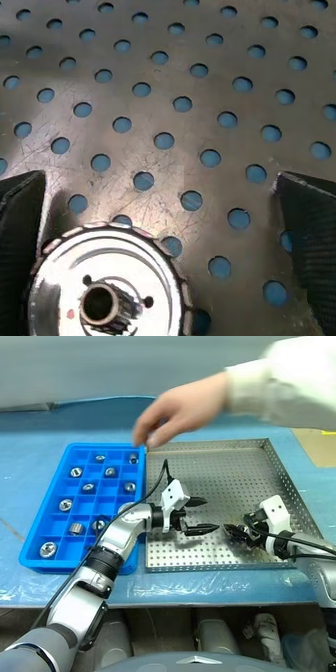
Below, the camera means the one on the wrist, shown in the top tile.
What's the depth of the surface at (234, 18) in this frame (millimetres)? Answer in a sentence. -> The range from the camera to the surface at (234, 18) is 139 millimetres.
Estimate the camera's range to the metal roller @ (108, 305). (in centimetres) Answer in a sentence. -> From the lens, the metal roller @ (108, 305) is about 8.1 centimetres away.
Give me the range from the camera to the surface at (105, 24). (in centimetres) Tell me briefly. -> The depth of the surface at (105, 24) is 13.9 centimetres.
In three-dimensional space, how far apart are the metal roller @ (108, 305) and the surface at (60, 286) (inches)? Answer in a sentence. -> The direct distance between the metal roller @ (108, 305) and the surface at (60, 286) works out to 0.4 inches.
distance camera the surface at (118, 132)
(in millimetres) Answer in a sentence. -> The z-distance from the camera to the surface at (118, 132) is 120 millimetres.
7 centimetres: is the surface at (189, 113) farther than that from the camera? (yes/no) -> Yes.
